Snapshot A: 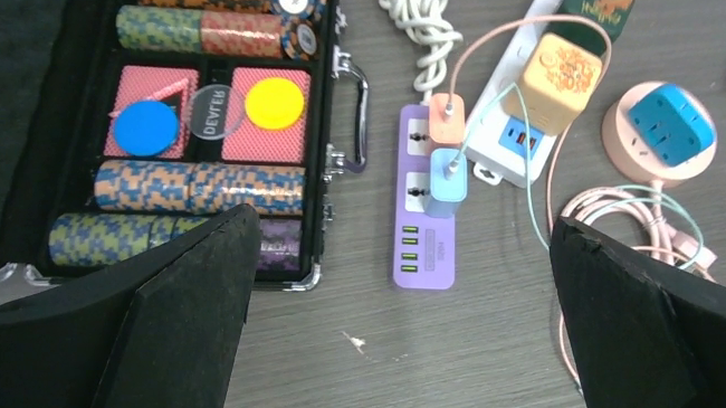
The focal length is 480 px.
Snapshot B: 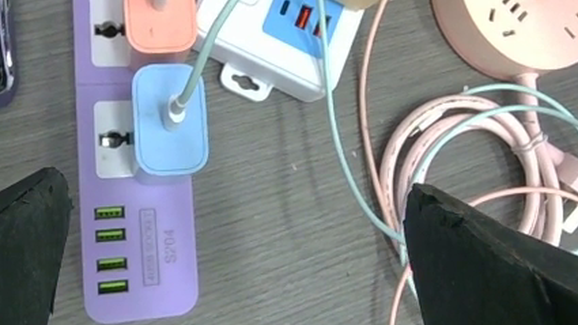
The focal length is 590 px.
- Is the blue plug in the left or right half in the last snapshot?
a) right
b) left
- b
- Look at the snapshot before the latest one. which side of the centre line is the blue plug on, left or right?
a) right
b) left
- a
